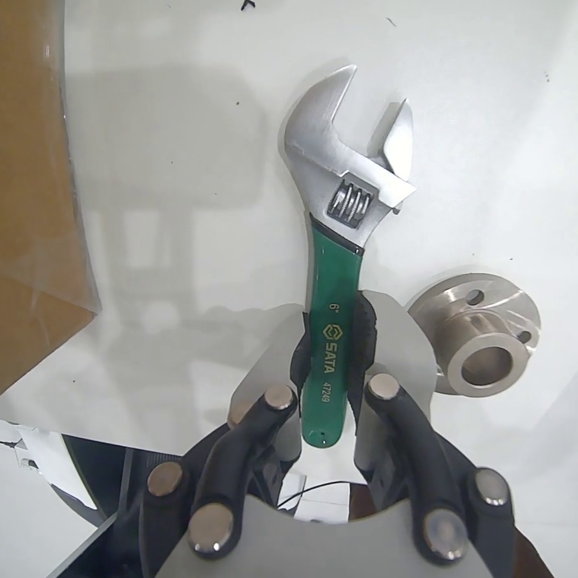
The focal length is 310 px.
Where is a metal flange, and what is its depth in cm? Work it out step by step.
Position in the image: (480, 323)
Opposite edges: (461, 275), (501, 390)
Size in the image = sqrt((501 - 461)^2 + (390 - 275)^2) = 122 px
Actual size: about 4.7 cm
Depth = focal length * actual size / size in the image = 310 * 4.7 / 122 = 11.9 cm
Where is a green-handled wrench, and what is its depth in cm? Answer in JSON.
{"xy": [348, 191], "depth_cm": 9.8}
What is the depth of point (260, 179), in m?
0.10
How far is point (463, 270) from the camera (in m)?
0.12
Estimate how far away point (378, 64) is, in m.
0.09
